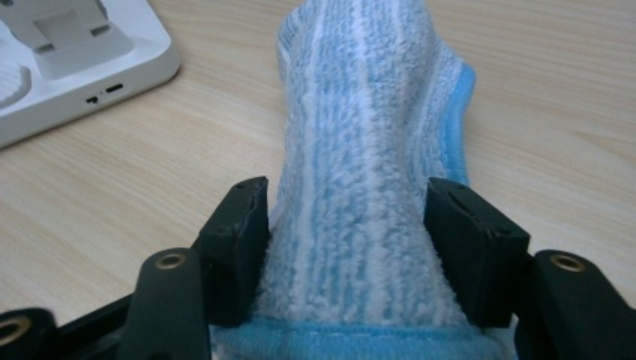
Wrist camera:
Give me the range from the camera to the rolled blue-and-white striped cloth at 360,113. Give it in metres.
It's roughly 0.088 m from the lens.

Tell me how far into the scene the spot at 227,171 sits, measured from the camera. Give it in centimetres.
Somewhere near 15.0 cm.

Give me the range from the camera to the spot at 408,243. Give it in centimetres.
Looks like 7.4 cm.

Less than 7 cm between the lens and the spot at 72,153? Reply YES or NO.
NO

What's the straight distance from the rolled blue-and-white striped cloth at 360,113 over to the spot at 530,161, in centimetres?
Close to 10.1 cm.

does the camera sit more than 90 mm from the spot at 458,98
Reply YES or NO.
YES

